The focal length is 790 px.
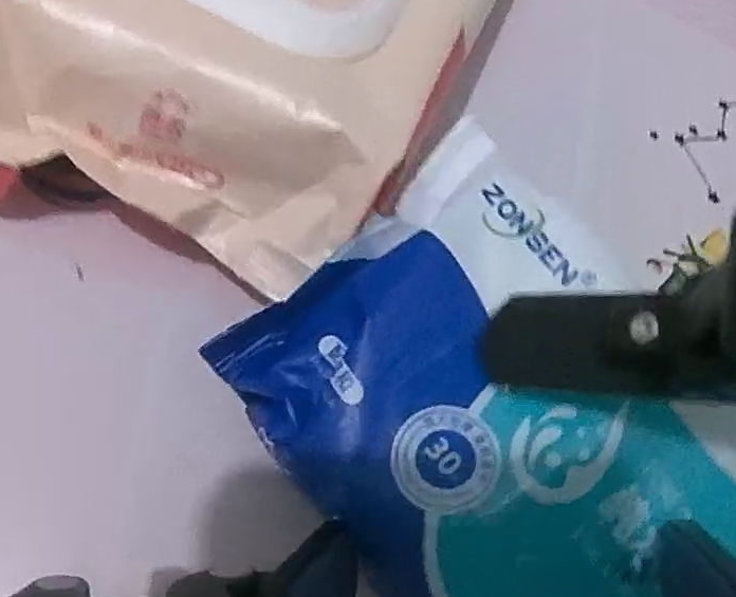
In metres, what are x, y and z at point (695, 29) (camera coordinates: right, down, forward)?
(0.138, -0.120, 0.309)

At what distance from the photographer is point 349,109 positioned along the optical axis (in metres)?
0.176

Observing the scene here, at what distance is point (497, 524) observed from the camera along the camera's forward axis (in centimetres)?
13.8

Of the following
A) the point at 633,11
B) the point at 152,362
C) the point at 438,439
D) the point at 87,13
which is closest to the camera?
the point at 438,439

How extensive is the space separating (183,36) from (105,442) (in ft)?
0.307

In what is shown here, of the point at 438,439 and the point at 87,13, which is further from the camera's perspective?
the point at 87,13

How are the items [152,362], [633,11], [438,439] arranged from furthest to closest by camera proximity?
[633,11], [152,362], [438,439]

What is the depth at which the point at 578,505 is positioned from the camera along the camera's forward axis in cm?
13.7

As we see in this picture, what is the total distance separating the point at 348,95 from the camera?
177 millimetres

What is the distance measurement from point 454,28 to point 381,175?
2.02 inches

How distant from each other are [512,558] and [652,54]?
0.229 metres

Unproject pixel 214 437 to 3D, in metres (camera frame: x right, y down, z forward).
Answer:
(-0.037, 0.033, 0.185)

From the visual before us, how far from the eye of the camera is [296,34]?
0.177 m

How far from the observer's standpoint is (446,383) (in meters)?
0.144

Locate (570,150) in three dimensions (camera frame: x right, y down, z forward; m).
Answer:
(0.067, -0.050, 0.256)

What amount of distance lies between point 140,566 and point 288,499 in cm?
3.9

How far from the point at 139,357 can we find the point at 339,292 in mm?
63

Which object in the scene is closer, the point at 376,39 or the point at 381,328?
the point at 381,328

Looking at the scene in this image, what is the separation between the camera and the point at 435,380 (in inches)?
5.68

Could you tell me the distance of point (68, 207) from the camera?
19.5cm

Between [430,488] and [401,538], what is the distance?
0.037ft

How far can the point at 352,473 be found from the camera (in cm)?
14.4

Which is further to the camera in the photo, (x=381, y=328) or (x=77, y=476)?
(x=77, y=476)
